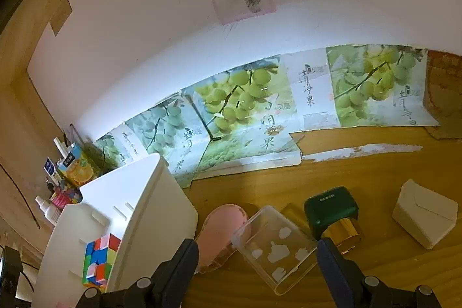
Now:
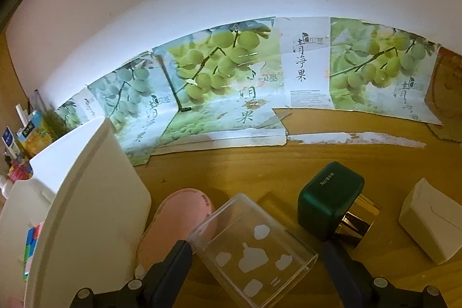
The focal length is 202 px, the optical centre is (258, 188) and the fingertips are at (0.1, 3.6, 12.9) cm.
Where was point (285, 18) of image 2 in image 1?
[288, 54]
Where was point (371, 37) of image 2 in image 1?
[363, 57]
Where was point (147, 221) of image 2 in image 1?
[196, 231]
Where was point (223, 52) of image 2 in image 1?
[242, 89]
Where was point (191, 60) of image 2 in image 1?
[216, 97]
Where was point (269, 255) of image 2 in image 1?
[290, 249]
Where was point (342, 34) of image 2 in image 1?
[338, 60]
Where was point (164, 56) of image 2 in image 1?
[192, 95]
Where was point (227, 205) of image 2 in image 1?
[257, 215]
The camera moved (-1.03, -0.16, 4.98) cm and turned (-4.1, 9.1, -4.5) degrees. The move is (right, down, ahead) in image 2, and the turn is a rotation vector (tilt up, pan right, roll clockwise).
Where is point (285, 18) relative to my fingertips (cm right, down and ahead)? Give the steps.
Match in image 1: (288, 54)
Lens distortion: too large to triangulate
Depth ~ 16.1 cm
Right of the camera ~ 3.0 cm
Down from the camera ~ -18.8 cm
From the fingertips = (right, down, depth) - fingertips = (3.0, -18.8, 16.1) - (0.1, 3.6, 12.9) = (2.9, -22.4, 3.2) cm
Between the fingers? no
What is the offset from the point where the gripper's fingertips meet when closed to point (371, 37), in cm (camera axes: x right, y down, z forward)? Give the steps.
Match in image 1: (363, 57)
Lens distortion: too large to triangulate
Depth ~ 15.8 cm
Right of the camera ~ 13.3 cm
Down from the camera ~ -17.8 cm
From the fingertips = (right, down, depth) - fingertips = (13.3, -17.8, 15.8) - (0.1, 3.6, 12.9) = (13.2, -21.4, 2.9) cm
Between the fingers? no
